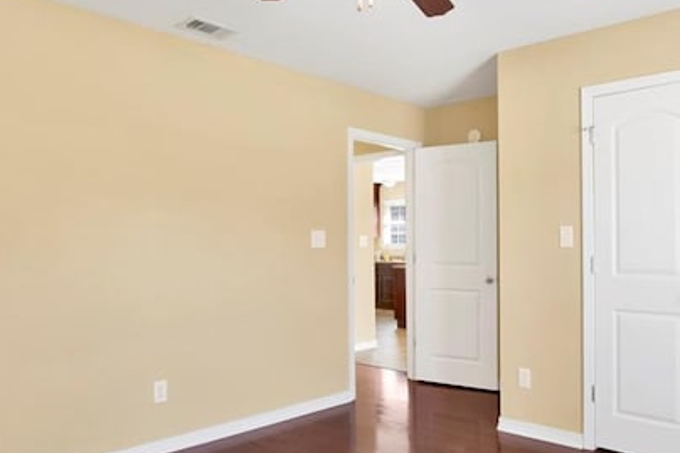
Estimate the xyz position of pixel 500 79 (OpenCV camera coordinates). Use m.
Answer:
(1.03, -0.93, 3.55)

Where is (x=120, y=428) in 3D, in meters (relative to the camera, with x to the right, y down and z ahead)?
(-1.17, 1.10, 3.17)

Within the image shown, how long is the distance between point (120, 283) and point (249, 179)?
1033mm

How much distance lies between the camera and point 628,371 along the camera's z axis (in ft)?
9.63

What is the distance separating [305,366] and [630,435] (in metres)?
2.15

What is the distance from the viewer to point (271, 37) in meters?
3.46

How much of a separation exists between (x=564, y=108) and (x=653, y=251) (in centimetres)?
99

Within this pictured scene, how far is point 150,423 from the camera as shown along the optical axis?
3.28 meters

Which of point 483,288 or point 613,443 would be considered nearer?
point 613,443

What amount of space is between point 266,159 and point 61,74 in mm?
1248

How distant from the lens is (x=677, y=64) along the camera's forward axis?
281 centimetres

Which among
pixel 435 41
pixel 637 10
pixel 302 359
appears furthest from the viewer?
pixel 302 359

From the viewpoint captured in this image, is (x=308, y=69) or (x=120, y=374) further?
(x=308, y=69)

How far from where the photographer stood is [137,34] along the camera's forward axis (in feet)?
11.0

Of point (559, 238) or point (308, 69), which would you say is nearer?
point (559, 238)

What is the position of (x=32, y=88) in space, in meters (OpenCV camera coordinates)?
(-1.47, -0.66, 2.99)

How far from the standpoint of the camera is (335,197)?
425 centimetres

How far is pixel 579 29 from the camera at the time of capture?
10.3ft

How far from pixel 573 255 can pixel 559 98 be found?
36.9 inches

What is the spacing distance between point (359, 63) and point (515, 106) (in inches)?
42.6

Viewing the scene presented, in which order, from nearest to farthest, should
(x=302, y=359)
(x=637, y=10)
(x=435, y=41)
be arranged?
(x=637, y=10) < (x=435, y=41) < (x=302, y=359)

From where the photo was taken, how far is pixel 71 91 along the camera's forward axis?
3.11m

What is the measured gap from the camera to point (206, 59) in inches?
142
